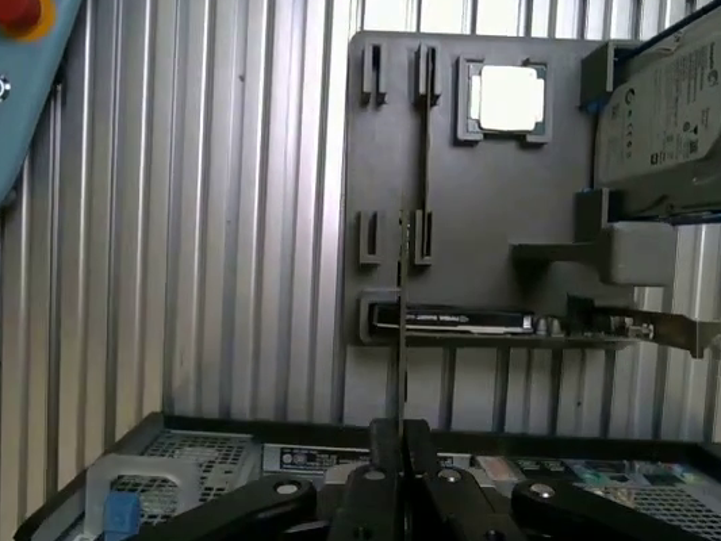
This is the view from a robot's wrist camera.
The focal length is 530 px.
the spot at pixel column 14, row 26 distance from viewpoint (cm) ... 30.4
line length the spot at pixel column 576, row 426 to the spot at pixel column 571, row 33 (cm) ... 28.4
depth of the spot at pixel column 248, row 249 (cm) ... 36.9
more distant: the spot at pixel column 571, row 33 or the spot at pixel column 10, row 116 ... spot at pixel column 571, row 33
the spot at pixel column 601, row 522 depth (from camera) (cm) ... 8.8
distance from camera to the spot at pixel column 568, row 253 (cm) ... 28.0
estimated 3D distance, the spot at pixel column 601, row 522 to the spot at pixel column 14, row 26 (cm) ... 37.1
